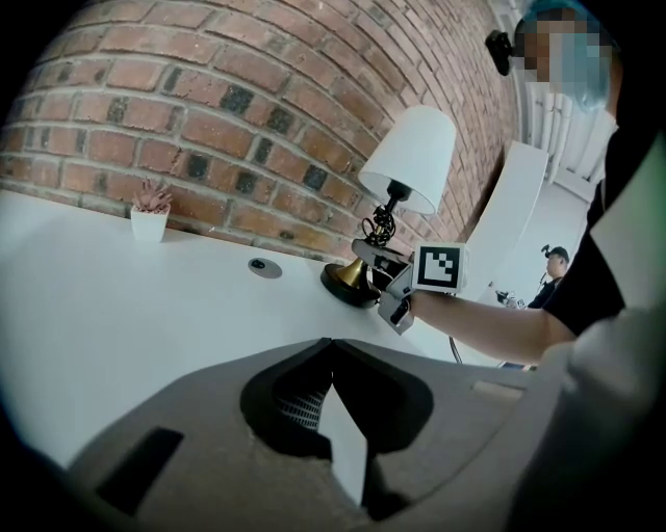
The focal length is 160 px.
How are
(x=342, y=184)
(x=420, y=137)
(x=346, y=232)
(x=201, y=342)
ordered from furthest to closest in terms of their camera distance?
(x=346, y=232) → (x=342, y=184) → (x=420, y=137) → (x=201, y=342)

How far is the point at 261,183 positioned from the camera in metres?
0.238

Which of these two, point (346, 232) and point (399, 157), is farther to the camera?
point (346, 232)

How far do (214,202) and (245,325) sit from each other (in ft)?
0.682

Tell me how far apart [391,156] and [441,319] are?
0.250m

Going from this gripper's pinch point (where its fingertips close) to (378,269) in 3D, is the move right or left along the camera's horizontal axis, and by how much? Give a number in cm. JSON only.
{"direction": "right", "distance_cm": 6.6}

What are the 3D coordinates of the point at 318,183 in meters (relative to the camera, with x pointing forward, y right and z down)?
(0.286, -0.028, -0.158)

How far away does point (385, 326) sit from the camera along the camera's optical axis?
0.938ft

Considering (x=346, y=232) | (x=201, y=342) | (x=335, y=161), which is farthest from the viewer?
(x=346, y=232)

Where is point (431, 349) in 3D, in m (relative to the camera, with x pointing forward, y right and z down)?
(0.286, 0.214, 0.188)

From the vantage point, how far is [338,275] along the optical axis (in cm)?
30.8

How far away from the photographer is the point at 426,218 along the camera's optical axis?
0.532m

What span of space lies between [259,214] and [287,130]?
6.08 inches

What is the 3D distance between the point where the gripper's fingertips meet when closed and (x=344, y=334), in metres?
0.122

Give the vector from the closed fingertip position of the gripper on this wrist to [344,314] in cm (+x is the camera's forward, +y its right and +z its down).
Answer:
(15.1, 1.2, 3.3)

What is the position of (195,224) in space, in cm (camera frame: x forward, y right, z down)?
(21.5, -23.8, -6.7)

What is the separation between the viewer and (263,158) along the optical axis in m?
0.216

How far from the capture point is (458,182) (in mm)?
515

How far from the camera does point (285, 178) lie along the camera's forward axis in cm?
25.2

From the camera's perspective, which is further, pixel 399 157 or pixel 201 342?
pixel 399 157

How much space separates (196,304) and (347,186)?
1.086ft

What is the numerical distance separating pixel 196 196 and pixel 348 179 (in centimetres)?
28.6

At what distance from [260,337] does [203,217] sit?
0.223 m

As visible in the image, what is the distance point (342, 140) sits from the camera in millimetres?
256

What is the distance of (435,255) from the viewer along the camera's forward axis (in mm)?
181

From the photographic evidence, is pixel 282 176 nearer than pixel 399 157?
No

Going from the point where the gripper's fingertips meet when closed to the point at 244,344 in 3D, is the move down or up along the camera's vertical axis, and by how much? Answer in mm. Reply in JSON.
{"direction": "down", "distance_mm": 27}
